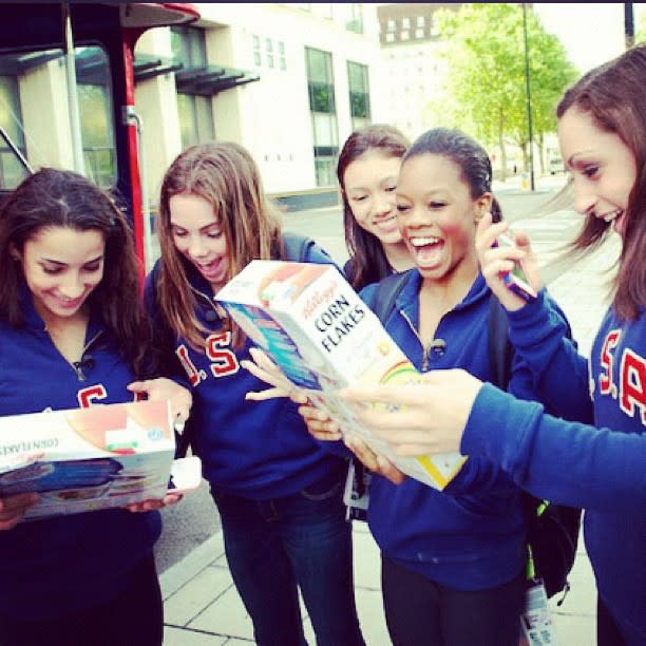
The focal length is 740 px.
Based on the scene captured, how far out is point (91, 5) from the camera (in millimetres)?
4543

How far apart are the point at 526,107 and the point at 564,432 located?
4042 cm

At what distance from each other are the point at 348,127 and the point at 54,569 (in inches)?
1433

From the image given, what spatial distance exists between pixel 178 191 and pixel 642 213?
1.23 meters

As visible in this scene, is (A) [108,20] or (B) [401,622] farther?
(A) [108,20]

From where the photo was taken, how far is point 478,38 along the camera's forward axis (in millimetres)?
37969

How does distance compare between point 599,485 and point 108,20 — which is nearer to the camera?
point 599,485

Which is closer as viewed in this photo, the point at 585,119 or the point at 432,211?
the point at 585,119

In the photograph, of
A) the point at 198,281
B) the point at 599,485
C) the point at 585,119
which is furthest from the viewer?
the point at 198,281

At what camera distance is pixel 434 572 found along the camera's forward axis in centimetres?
168

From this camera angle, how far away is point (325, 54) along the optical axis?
3488cm

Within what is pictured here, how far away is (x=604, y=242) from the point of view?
1.72 metres

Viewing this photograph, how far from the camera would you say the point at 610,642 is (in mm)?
1587

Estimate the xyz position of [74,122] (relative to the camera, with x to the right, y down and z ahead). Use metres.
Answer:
(-1.43, -1.15, 4.22)

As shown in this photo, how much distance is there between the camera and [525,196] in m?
31.9

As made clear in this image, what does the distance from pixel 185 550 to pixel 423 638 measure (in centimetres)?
233

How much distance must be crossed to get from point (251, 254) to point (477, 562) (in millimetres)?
1002

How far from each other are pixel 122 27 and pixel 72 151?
903 mm

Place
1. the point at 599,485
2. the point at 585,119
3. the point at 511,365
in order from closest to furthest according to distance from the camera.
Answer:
the point at 599,485 → the point at 585,119 → the point at 511,365

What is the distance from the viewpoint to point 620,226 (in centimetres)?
137

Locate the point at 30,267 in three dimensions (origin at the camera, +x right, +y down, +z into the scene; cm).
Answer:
(-76, -14, 190)

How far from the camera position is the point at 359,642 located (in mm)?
2201

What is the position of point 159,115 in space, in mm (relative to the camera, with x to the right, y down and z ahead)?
(-4832, -6145, 21812)
